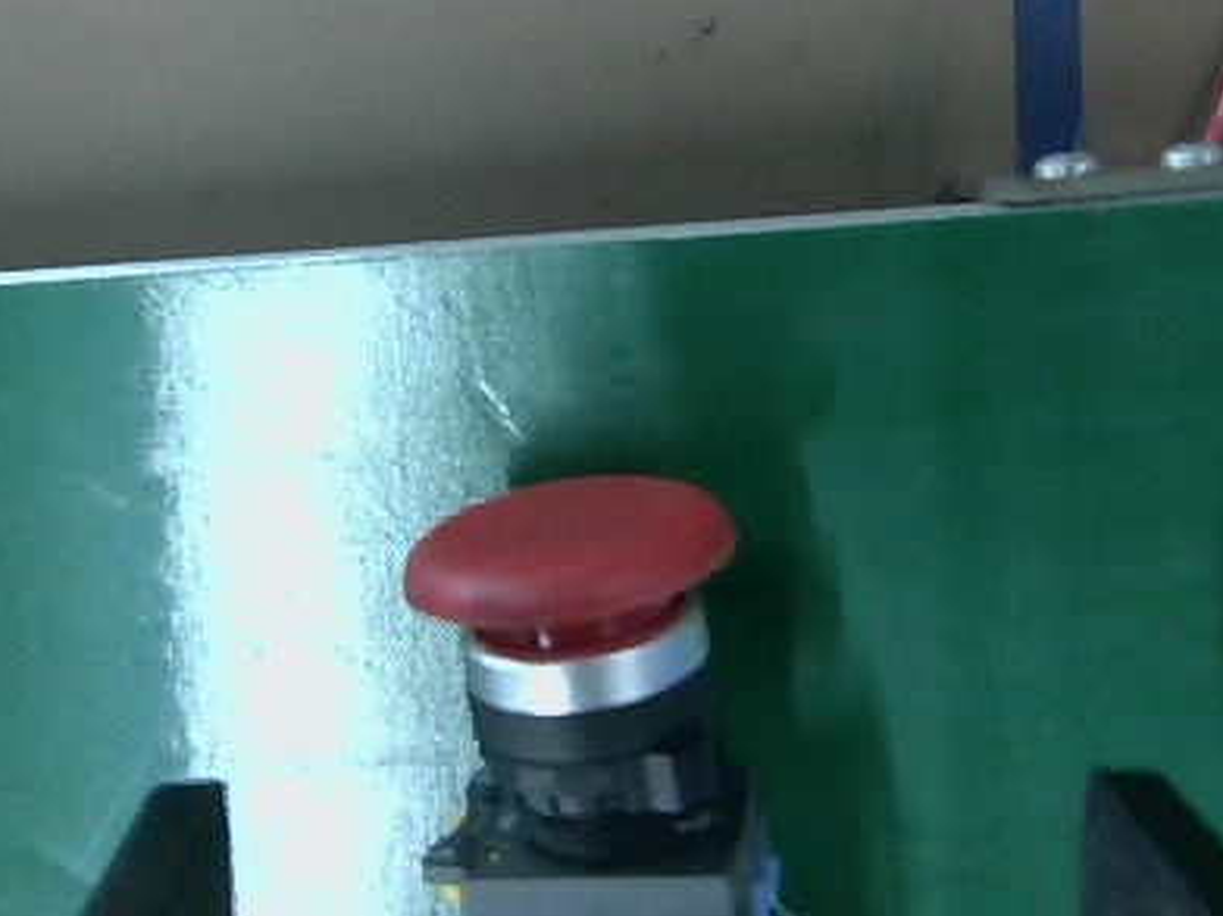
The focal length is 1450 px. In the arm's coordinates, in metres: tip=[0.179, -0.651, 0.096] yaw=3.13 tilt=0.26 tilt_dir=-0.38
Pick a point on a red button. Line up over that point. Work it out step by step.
Red button: at (592, 558)
Where the gripper would land: (661, 785)
Gap right in the image ≈ -0.007 m
Gap up in the image ≈ 0.027 m
Image right, in the arm's axes = (cos(yaw), sin(yaw)) = (cos(3.13), sin(3.13)) = (-1.000, 0.012)
Image up, in the arm's axes = (-sin(yaw), cos(yaw)) = (-0.012, -1.000)
Move = gap right × image right + gap up × image up = -0.007 × (-1.000, 0.012) + 0.027 × (-0.012, -1.000) = (0.007, -0.027) m
New position = tip + move = (0.179, -0.651) + (0.007, -0.027) = (0.186, -0.678) m
Distance to move = √(0.007² + (-0.027)²) = 0.028 m
Lined up already (within 0.02 m)? 0.028 ≥ 0.02, so no
